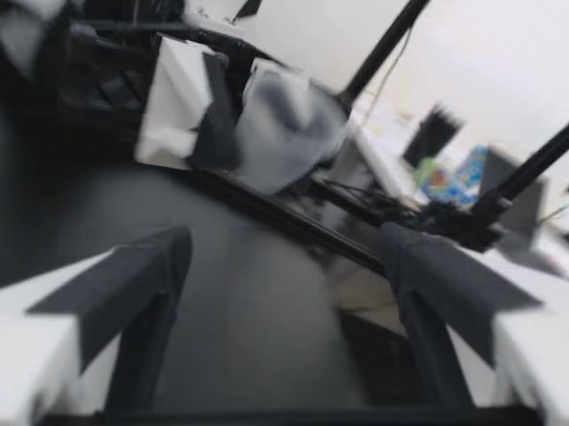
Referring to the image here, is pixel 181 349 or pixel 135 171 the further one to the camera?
pixel 135 171

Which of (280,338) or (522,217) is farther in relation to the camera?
(522,217)

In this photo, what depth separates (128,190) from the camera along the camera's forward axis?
0.533 m

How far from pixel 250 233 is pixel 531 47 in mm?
1163

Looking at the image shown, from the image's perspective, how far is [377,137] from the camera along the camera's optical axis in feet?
4.596

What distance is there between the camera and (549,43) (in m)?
1.456

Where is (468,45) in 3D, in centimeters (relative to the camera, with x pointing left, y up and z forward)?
(-43.1, 42.8, 147.2)

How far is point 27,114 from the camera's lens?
1.730 ft

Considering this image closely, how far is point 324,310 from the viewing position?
56.8cm

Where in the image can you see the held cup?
(284, 123)

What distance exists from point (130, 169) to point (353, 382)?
0.296m

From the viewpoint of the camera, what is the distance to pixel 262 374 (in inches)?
17.03

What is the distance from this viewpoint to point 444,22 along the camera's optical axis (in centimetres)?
144.6

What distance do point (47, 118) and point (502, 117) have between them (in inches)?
51.26

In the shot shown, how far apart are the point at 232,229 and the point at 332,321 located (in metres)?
0.140

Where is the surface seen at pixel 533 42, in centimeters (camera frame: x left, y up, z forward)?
(-59.6, 43.3, 145.7)

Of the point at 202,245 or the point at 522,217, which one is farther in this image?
the point at 522,217

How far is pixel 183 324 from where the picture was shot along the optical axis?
42.7 cm
